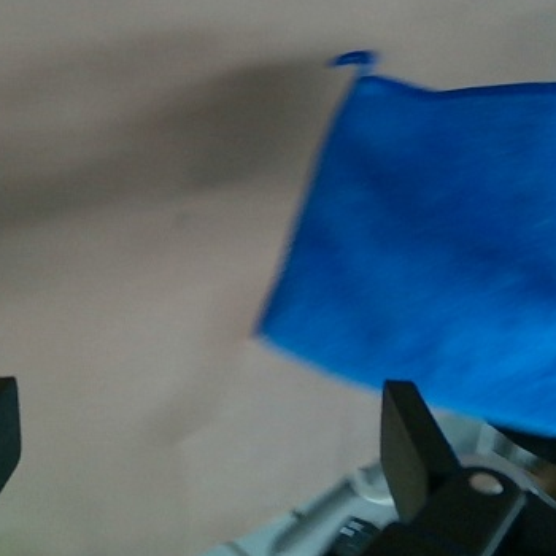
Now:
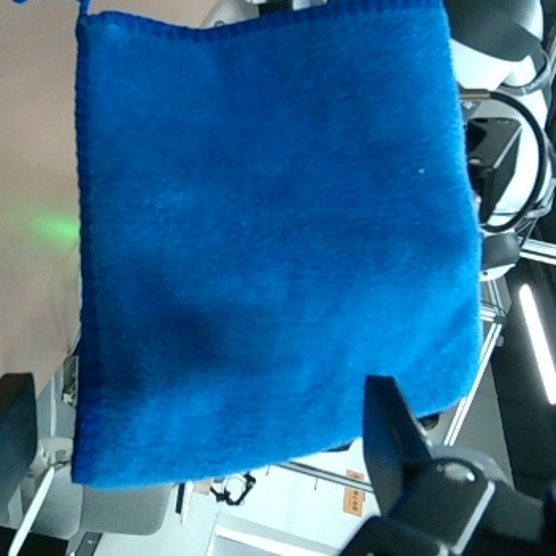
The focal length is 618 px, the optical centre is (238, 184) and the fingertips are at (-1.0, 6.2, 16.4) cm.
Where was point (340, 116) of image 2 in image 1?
[498, 168]
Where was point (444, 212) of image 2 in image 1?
out of view
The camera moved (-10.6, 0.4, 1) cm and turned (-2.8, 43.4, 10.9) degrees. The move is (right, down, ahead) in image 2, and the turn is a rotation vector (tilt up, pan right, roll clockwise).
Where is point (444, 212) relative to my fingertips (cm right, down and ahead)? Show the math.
In image 1: out of view, so can't triangulate
Depth ≈ 16.5 cm
Right of the camera = (x − centre x) × depth ÷ focal length = (444 − 238) × 16.5 ÷ 618 = 5.5 cm
Down from the camera = (y − centre y) × depth ÷ focal length = (212 − 184) × 16.5 ÷ 618 = 0.7 cm
Offset = (right, down, depth) − fingertips = (5.5, 0.7, 16.5) − (-1.0, 6.2, 16.4) = (6.5, -5.5, 0.1) cm
Between the fingers? no
